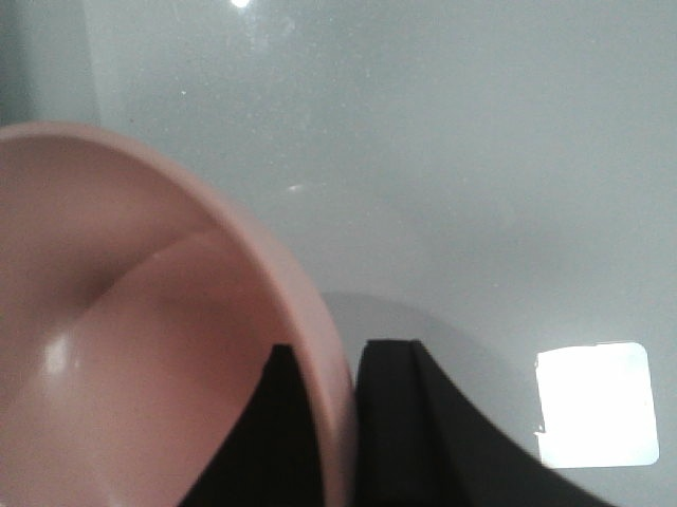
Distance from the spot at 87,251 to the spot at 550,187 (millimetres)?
roughly 150 millimeters
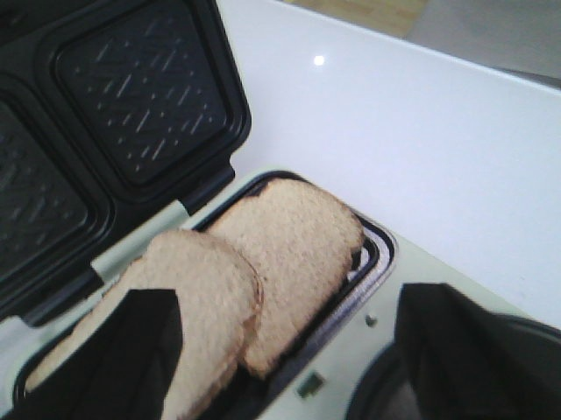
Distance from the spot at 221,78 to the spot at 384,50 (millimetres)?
roughly 306 millimeters
